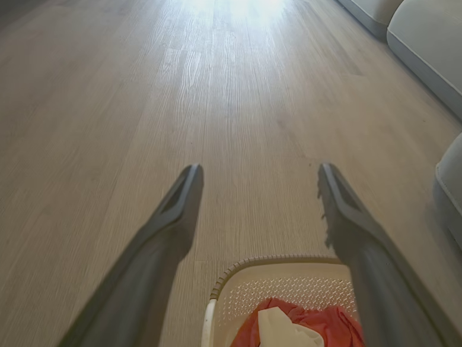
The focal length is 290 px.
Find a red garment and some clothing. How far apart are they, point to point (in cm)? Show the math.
Red garment: pixel (340, 332), depth ~ 43.2 cm
Clothing: pixel (290, 341), depth ~ 41.3 cm
Offset across the image ~ 7.7 cm
Depth offset = 43.2 - 41.3 = 1.9 cm
Distance = sqrt(offset across the image**2 + depth offset**2) = sqrt(7.7**2 + 1.9**2) = 7.9 cm
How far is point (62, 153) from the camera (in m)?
0.696
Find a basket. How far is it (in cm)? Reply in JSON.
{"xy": [306, 280], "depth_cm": 45.0}
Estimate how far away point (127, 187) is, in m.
0.656
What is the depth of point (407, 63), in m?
1.494
